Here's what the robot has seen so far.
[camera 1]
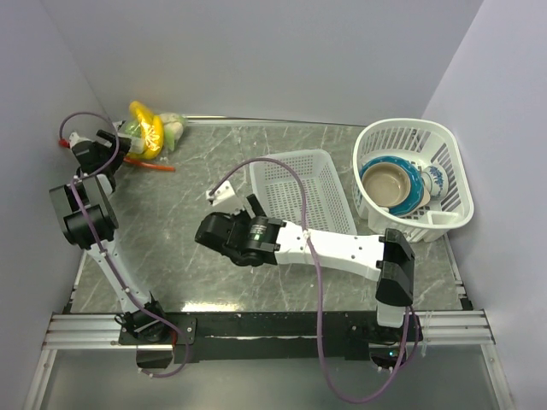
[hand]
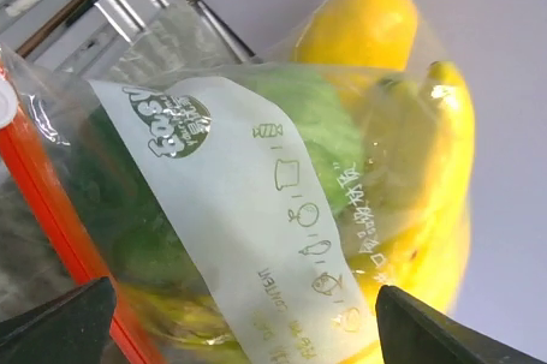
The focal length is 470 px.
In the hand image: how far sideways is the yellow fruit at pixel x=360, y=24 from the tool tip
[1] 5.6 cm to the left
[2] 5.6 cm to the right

[2] 5.6 cm to the right

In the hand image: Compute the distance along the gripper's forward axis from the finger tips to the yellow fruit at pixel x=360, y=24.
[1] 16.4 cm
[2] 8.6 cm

[1] 16.4 cm

